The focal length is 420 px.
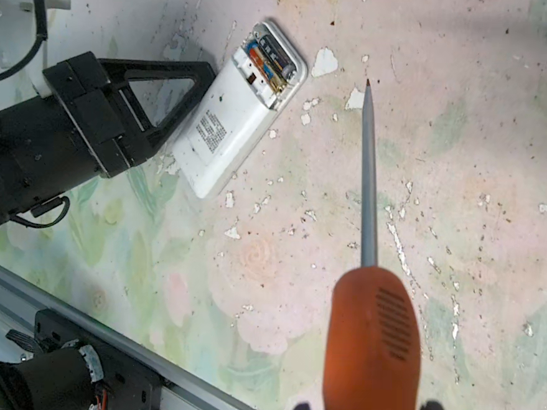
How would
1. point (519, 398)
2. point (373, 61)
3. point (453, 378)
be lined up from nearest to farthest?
point (519, 398) < point (453, 378) < point (373, 61)

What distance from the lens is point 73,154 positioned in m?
0.29

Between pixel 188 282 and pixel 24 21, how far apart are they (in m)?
0.21

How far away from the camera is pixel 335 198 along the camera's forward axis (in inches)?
11.10

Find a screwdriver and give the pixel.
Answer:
(373,348)

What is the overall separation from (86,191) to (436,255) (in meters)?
0.37

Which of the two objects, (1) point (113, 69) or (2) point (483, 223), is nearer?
(2) point (483, 223)

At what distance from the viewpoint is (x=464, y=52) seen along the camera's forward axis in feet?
0.72

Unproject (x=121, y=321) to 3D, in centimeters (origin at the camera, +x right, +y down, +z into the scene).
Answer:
(-13.9, 10.4, 45.2)

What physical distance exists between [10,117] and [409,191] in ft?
0.79

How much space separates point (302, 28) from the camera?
0.29 metres

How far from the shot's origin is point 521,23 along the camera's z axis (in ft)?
0.65

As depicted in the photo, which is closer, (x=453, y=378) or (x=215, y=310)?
(x=453, y=378)

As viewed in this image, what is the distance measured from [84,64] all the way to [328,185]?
16.0 centimetres

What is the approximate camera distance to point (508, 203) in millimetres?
209

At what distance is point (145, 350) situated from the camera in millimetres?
429

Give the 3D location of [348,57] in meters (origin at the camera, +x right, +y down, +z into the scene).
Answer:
(0.051, -0.091, 0.269)

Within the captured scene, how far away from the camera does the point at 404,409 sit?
7.6cm
